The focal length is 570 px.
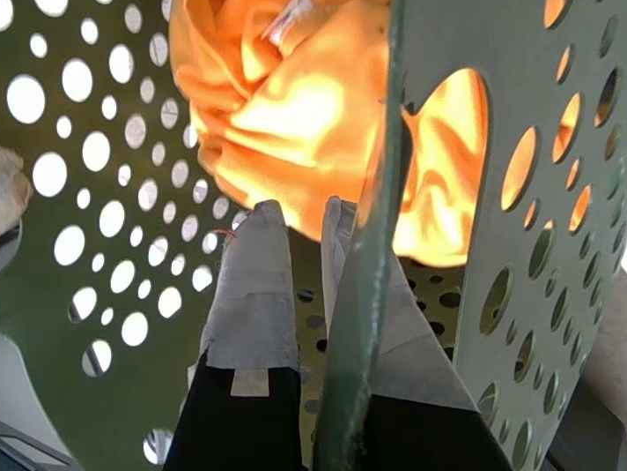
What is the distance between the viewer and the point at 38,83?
19.7 centimetres

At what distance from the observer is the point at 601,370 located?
610 millimetres

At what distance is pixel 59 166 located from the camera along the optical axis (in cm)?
21.1

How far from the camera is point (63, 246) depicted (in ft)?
0.700

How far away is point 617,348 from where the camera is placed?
59.1cm

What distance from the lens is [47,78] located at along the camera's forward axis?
0.658 ft

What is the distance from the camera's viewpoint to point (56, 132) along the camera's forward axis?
0.207 m
